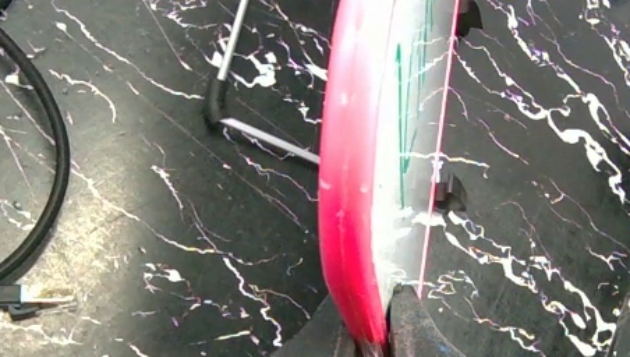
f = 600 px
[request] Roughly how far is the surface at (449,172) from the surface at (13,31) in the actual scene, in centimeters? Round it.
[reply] My estimate is 27 cm.
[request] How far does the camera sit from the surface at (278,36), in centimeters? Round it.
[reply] Roughly 39 cm from the viewpoint.
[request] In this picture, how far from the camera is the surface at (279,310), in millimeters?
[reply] Maybe 334 mm.
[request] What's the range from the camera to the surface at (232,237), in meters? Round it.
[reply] 0.34 m from the camera.
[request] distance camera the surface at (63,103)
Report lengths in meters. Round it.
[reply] I'd estimate 0.32 m.
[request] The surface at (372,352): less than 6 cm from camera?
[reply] No.
